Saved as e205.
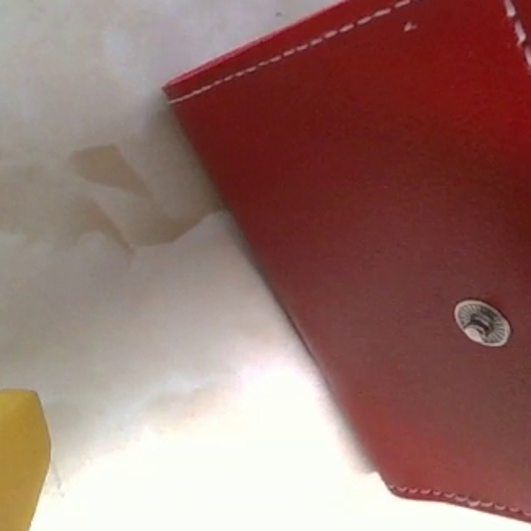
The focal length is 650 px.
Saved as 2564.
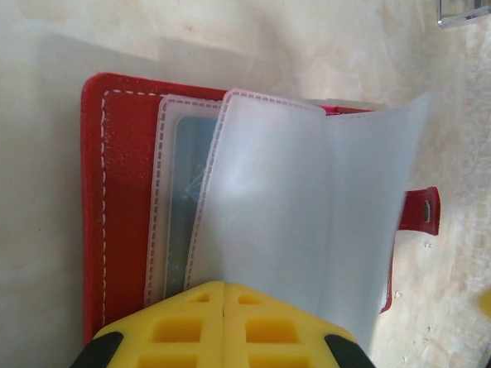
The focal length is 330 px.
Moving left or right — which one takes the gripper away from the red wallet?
right
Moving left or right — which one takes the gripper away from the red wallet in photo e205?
left
